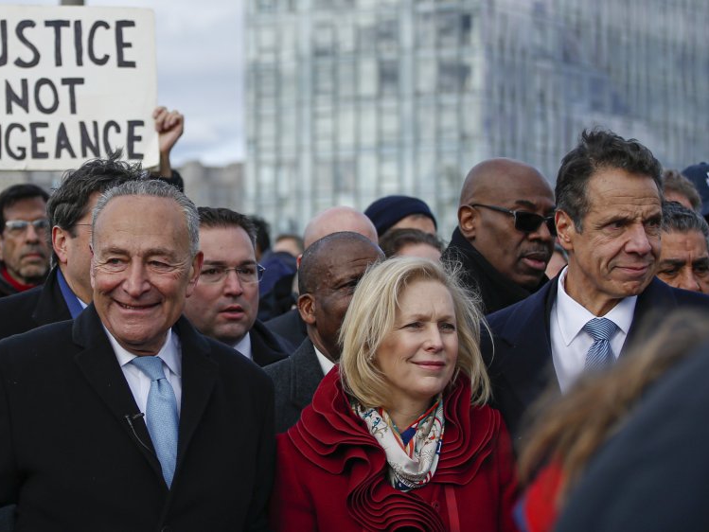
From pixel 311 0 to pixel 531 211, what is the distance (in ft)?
206

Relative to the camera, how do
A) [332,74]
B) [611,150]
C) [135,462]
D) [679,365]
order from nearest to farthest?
[679,365] < [135,462] < [611,150] < [332,74]

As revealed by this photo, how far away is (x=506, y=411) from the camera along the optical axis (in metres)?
4.19

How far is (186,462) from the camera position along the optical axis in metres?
3.61

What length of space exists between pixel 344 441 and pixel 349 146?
6324 cm

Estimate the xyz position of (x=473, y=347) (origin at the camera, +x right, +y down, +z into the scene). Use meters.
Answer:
(0.37, 0.26, 4.14)

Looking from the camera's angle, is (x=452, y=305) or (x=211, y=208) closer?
(x=452, y=305)

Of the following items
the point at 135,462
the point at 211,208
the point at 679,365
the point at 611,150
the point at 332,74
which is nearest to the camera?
the point at 679,365

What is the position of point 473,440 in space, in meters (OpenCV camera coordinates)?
(0.35, 0.52, 3.91)

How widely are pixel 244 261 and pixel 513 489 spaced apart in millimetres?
2152

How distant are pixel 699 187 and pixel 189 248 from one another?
4008 mm

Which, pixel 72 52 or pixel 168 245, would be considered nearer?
pixel 168 245

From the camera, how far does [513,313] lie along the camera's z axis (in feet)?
14.5

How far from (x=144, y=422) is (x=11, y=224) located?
3684 millimetres

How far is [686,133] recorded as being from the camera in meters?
74.5

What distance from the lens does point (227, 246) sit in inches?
219

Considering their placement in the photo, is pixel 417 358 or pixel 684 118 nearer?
pixel 417 358

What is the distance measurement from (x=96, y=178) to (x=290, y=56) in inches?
2503

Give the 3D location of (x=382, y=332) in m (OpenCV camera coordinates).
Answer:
(0.09, 0.20, 4.05)

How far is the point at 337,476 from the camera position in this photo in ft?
12.8

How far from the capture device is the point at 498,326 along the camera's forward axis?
446 cm

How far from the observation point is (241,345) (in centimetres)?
554

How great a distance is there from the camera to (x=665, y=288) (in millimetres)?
4349
